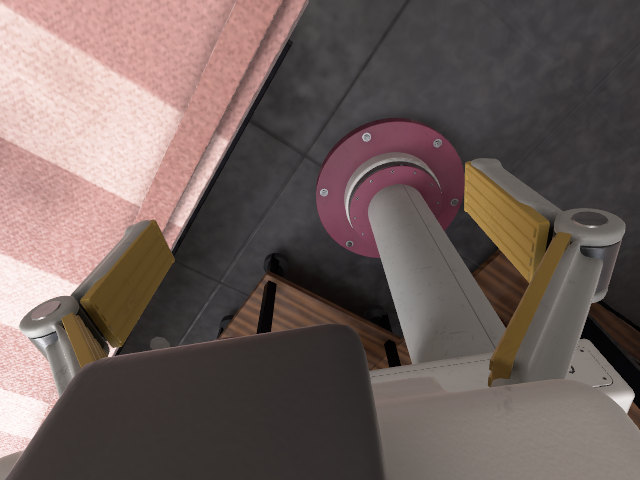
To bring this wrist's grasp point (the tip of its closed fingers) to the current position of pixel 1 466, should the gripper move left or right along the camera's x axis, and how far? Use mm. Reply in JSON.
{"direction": "left", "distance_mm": 43}

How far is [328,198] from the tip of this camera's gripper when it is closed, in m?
1.00

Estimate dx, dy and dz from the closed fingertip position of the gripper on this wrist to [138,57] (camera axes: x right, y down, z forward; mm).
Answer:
(-150, -142, 134)

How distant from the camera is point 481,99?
1.06m

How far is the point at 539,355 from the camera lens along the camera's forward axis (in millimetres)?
78

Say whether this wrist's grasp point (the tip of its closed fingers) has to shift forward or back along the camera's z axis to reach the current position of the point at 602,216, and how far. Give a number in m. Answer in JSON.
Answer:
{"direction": "back", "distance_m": 0.067}

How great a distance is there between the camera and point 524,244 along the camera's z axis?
120mm

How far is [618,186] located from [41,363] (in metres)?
1.61

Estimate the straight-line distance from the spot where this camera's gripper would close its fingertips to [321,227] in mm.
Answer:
1100

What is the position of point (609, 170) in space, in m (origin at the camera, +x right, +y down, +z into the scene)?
(0.954, -0.229, 1.187)

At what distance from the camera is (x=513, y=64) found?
101.2 cm

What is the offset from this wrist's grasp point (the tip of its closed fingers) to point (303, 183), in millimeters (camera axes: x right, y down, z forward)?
(-49, -173, 1011)

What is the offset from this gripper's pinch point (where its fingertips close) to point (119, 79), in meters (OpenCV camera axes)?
(-0.170, -0.127, 0.142)

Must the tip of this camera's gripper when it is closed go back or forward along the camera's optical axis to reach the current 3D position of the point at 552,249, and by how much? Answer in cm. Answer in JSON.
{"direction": "back", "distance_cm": 7.3}

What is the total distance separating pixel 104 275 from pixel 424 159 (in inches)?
42.51

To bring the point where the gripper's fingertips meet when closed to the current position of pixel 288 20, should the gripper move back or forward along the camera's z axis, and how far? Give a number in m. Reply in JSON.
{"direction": "forward", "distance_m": 0.123}

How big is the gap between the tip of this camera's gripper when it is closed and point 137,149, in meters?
0.26

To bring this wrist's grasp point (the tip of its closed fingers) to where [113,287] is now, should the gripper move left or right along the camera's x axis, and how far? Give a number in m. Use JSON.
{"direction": "left", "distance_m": 0.072}

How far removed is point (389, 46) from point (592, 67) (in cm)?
58.6

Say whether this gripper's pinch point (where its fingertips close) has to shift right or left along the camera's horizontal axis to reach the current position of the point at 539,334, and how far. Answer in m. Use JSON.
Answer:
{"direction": "right", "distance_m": 0.052}
